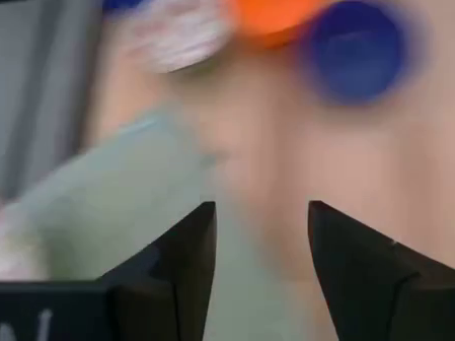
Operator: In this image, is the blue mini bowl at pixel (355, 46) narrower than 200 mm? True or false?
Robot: True.
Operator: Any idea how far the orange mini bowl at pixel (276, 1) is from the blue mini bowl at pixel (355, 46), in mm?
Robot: The real-world distance between the orange mini bowl at pixel (276, 1) and the blue mini bowl at pixel (355, 46) is approximately 109 mm.
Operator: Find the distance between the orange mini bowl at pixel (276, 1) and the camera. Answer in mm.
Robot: From where the picture was taken, the orange mini bowl at pixel (276, 1) is about 395 mm away.
